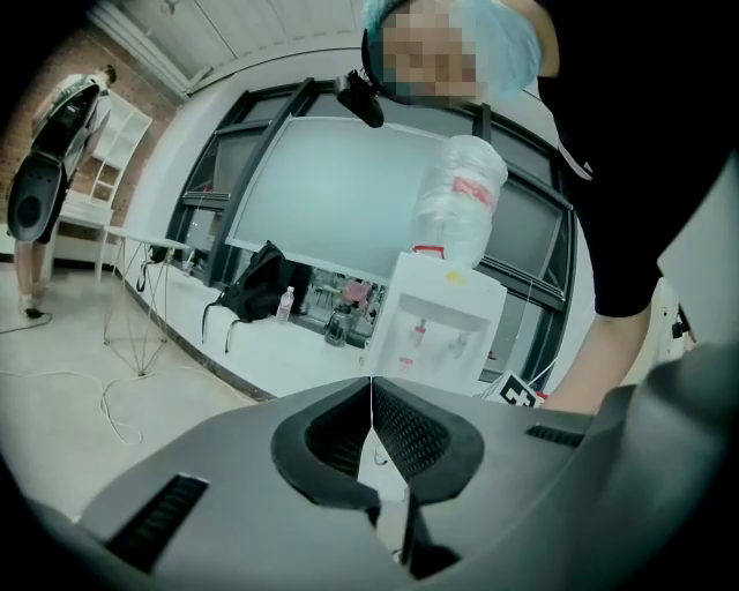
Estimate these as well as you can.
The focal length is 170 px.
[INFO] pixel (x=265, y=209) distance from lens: 1.128 m
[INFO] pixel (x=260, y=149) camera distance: 1.034 m
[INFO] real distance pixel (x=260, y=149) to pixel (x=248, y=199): 0.439 m
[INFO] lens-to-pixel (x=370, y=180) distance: 1.090 m
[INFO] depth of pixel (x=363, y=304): 1.210 m
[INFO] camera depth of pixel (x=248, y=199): 1.124 m
